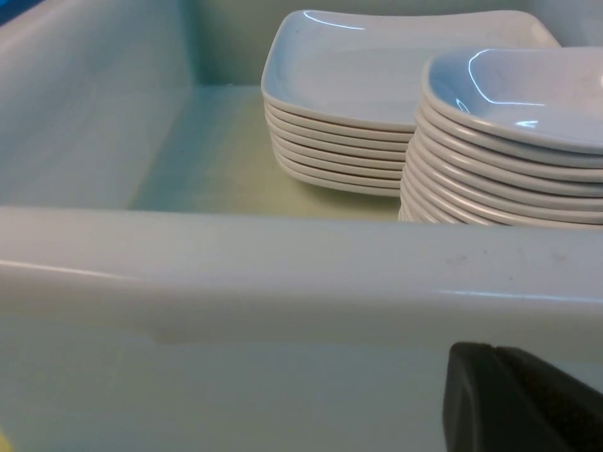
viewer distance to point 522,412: 9 cm
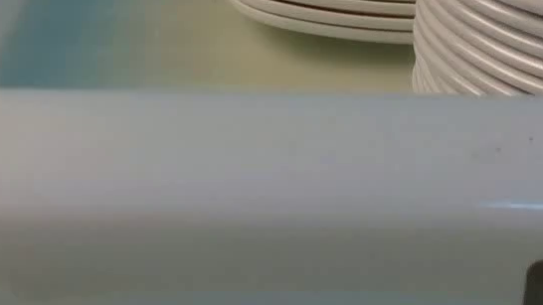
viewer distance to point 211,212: 13 cm
